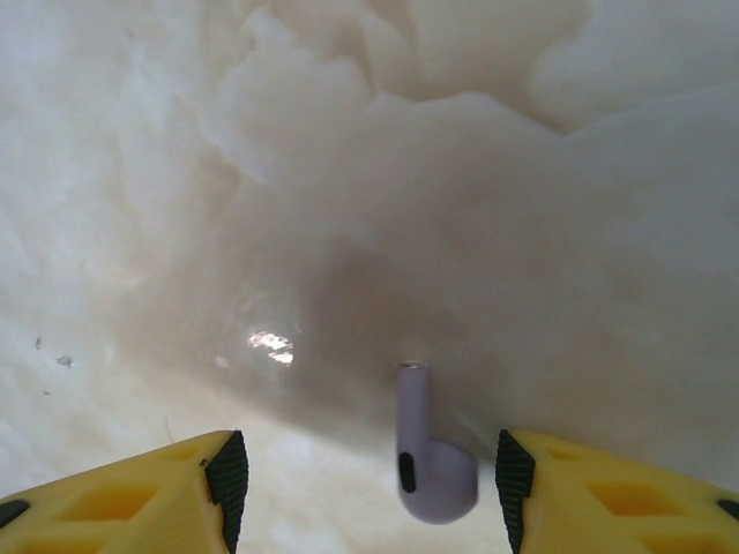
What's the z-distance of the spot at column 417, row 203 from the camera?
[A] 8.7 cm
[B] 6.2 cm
A

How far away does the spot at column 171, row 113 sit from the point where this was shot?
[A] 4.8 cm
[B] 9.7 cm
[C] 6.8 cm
B

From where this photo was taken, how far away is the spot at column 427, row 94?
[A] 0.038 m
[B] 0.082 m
B

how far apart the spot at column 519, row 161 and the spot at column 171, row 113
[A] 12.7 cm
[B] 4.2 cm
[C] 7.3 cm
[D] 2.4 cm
C

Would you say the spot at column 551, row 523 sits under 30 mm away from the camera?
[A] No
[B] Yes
A

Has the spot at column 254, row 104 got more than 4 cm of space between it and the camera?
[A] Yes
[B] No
A

